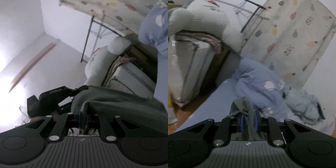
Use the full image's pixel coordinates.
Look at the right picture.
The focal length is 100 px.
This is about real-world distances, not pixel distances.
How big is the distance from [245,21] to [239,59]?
0.467 metres

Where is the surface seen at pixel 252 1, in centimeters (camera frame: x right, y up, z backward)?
(2.2, 97.9, -89.8)

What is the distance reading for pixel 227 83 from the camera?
890 millimetres

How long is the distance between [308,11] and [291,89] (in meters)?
1.054

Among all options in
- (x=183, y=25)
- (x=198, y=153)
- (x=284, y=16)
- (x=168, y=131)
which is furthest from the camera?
(x=284, y=16)

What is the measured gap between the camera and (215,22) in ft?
2.024

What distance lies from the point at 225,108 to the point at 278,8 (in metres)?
1.232

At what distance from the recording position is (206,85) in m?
1.066

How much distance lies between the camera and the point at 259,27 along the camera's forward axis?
1054 millimetres

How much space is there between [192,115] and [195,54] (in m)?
0.365

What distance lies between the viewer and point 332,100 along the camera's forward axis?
1188mm

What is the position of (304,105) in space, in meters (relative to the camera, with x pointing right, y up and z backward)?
(0.481, -0.189, -0.819)

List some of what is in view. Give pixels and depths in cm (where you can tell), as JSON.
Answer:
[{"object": "blue bed", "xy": [213, 103], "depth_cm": 60.3}, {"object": "grey garment", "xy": [244, 105]}]

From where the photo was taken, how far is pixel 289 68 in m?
1.171

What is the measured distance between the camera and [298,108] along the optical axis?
0.824m

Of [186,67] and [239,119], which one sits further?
[186,67]

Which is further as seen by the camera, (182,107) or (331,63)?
(331,63)

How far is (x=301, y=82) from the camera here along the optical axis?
1.209 meters
